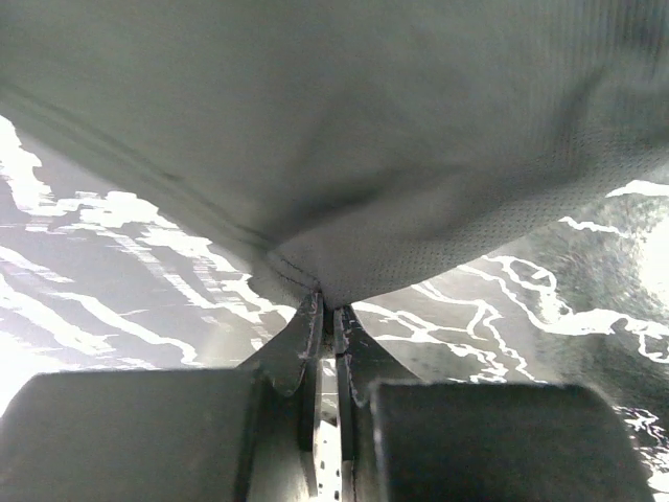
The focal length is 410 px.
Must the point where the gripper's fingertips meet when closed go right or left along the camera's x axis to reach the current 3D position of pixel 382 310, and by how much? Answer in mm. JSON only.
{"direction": "right", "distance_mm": 24}

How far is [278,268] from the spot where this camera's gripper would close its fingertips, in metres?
0.041

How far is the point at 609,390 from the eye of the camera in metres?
0.034

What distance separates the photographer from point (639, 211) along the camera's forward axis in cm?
13.9

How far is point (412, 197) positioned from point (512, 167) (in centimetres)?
3.4

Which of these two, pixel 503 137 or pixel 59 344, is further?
pixel 59 344

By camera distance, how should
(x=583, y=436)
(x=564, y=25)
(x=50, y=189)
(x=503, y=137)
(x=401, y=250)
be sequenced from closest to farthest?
1. (x=583, y=436)
2. (x=564, y=25)
3. (x=503, y=137)
4. (x=401, y=250)
5. (x=50, y=189)

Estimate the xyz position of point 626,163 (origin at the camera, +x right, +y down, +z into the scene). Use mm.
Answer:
(89, -28, 124)

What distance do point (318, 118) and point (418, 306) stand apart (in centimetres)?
9.7

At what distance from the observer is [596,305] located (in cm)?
16.8

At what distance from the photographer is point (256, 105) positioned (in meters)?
0.140

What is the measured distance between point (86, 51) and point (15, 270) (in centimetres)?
16.3

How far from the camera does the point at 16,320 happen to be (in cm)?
27.5

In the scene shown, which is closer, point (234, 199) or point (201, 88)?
point (201, 88)

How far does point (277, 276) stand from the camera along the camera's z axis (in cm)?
18.3

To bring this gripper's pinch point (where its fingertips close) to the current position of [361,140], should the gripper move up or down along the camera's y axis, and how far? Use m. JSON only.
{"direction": "up", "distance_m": 0.058}

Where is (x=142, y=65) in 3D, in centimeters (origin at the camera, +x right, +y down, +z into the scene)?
(-6.7, -6.6, 14.0)

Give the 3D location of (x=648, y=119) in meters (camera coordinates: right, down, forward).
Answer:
(0.090, -0.039, 0.116)

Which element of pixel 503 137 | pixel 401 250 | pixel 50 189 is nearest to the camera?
pixel 503 137

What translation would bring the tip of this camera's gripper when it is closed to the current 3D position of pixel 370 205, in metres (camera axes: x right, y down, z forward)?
(0.015, -0.038, 0.003)

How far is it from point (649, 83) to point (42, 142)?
222 millimetres

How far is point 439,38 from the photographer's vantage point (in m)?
0.115

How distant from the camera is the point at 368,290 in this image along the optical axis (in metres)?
0.158

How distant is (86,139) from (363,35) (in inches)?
4.79

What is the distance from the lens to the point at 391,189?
5.78 inches

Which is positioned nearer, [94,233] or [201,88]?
[201,88]

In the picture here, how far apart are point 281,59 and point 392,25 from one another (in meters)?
0.036
